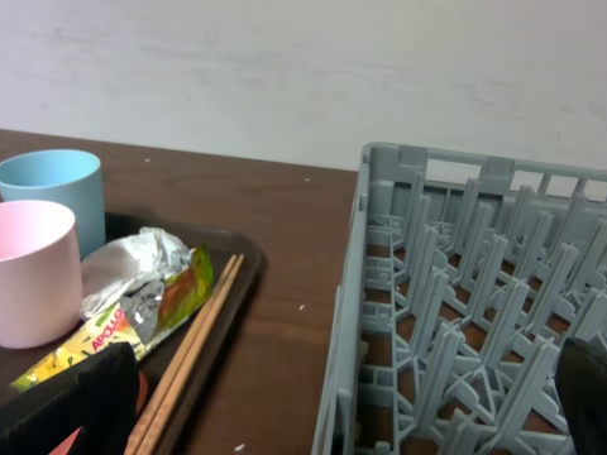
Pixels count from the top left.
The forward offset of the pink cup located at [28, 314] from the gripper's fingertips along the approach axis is 138mm.
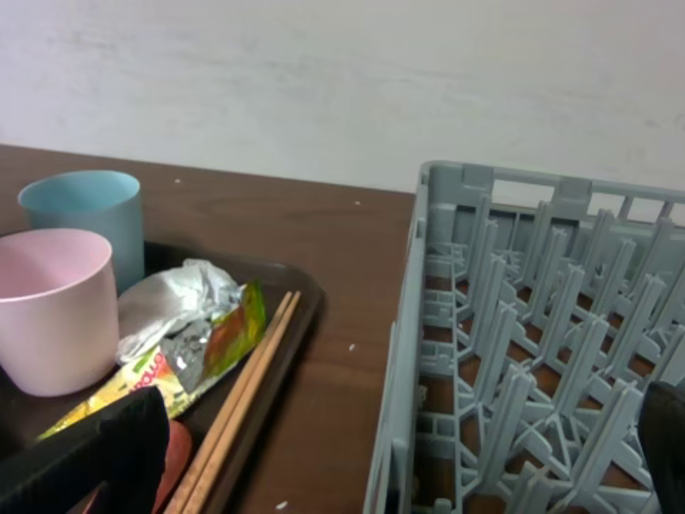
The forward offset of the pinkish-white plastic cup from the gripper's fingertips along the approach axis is 179mm.
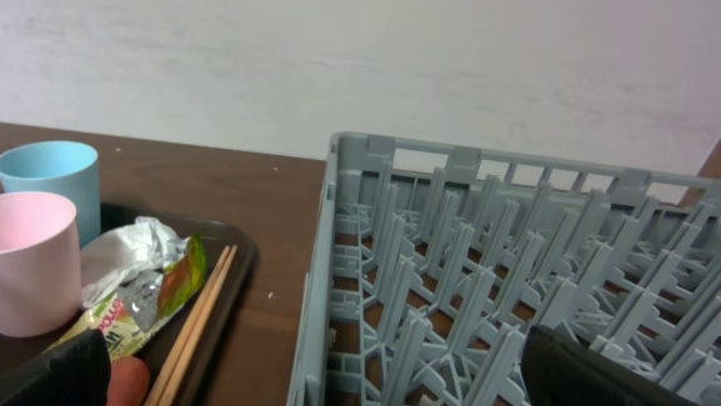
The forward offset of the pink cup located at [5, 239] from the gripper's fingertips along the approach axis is 183mm.
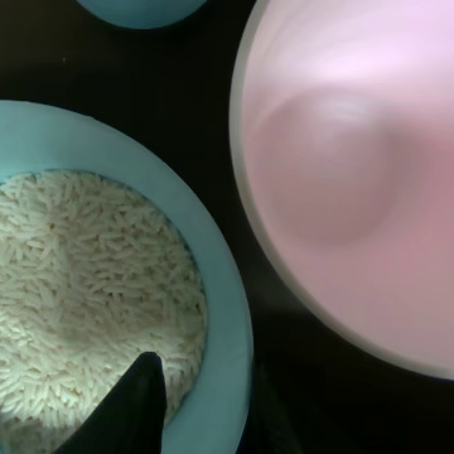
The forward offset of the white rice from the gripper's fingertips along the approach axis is 23mm.
